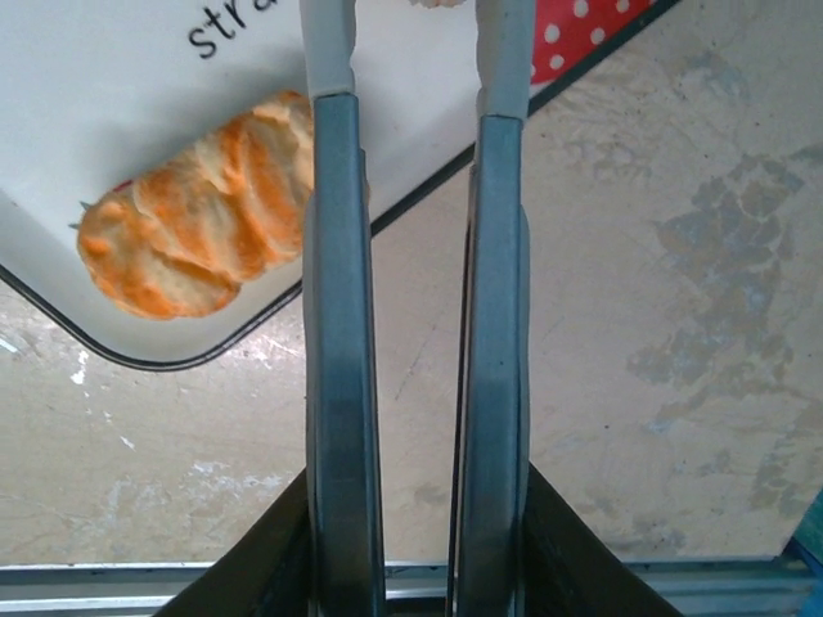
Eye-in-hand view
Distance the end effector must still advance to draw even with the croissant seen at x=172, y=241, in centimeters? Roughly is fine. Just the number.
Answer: 11
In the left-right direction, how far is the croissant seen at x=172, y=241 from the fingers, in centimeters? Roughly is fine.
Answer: 9 to the left
